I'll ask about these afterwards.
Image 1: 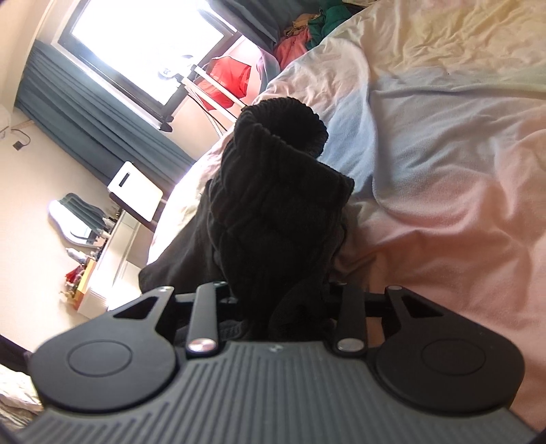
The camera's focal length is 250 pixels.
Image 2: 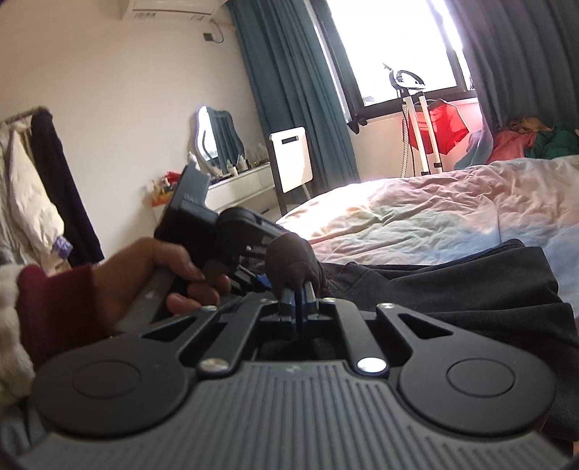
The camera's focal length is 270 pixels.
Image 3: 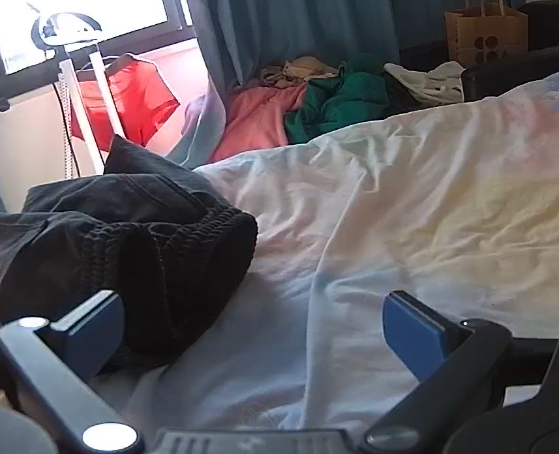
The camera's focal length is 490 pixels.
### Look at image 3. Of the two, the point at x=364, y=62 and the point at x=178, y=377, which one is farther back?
The point at x=364, y=62

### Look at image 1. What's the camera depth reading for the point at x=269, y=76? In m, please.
1.31 m

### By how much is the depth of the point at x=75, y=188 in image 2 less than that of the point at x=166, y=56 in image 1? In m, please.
0.75 m

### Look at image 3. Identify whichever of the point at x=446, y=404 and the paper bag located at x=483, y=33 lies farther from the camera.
The paper bag located at x=483, y=33

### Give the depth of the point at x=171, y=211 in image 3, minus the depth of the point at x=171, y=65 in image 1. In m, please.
-0.54 m

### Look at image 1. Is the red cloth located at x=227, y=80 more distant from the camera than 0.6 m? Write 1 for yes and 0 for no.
1

